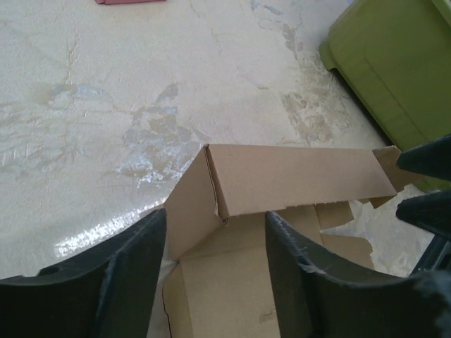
Query: Looking at this photo, what's the depth of the box @ (218, 292), in inches? A rough figure will do.
Result: It's 9 inches away.
Query: How far am I from the olive green plastic bin @ (389, 46), measured at the fingertips, in inches? A rough figure will do.
Result: Looks like 15 inches.
